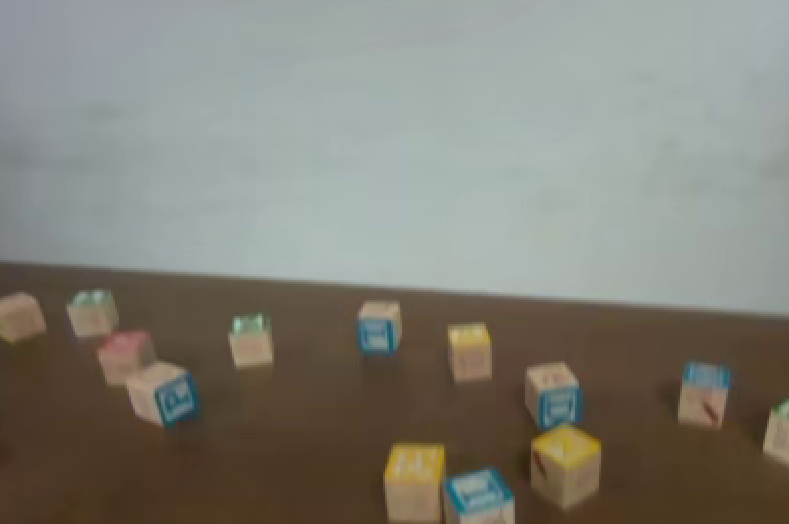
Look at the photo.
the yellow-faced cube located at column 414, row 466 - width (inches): 1.1
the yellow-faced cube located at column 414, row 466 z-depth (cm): 36.6
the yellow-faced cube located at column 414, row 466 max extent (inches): 1.8
